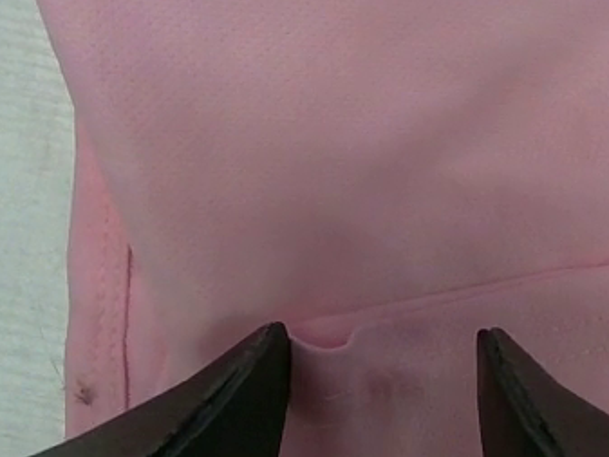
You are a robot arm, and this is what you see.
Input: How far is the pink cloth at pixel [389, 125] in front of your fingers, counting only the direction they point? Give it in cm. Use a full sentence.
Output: Measured along the approach axis, the fingertips are short of the pink cloth by 4.4 centimeters.
